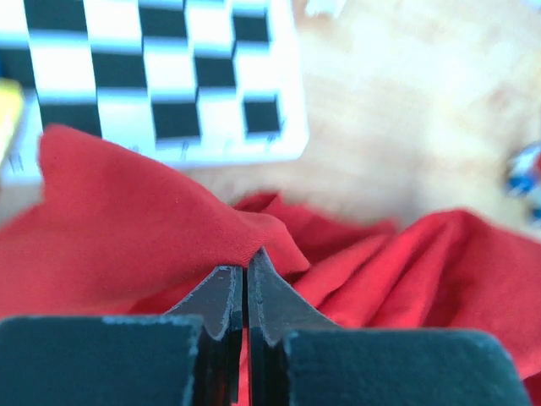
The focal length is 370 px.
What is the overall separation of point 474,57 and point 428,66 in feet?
0.263

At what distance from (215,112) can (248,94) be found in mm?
34

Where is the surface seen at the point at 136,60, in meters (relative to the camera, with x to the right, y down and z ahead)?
(-0.099, -0.105, 0.264)

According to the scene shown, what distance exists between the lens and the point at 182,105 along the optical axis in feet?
0.915

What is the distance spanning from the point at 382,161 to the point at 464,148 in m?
0.126

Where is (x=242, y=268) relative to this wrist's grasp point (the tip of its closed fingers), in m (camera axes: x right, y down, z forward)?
(0.001, 0.002, -0.035)

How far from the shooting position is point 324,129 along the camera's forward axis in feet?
1.120

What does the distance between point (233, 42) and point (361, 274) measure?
0.214m

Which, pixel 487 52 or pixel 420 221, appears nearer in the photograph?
pixel 420 221

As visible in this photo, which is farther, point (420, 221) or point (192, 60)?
point (420, 221)

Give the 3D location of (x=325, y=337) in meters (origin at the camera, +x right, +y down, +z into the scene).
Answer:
(0.005, 0.012, 0.034)

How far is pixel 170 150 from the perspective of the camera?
275mm

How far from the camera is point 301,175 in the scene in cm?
32.9

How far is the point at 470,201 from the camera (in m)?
0.435

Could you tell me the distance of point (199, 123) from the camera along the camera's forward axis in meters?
0.286

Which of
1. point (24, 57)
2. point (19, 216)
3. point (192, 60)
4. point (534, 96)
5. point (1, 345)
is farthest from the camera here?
point (534, 96)

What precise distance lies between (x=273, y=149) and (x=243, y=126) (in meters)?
0.032

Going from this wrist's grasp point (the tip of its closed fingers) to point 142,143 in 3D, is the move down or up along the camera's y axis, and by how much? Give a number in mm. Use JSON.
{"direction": "up", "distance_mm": 63}

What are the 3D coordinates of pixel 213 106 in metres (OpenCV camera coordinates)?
(-0.046, -0.077, 0.291)

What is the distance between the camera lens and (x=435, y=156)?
1.342 ft

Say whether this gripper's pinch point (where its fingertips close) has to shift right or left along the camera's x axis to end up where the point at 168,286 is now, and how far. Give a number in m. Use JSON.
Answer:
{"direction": "left", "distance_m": 0.032}

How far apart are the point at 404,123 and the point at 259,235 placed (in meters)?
0.302

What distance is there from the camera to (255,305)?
84mm

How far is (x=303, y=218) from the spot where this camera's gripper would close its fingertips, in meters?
0.173

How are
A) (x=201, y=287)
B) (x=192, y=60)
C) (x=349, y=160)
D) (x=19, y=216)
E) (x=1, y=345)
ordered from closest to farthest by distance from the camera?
(x=1, y=345) < (x=201, y=287) < (x=19, y=216) < (x=192, y=60) < (x=349, y=160)

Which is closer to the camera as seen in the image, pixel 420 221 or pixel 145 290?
pixel 145 290

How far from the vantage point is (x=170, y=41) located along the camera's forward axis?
27.6 cm
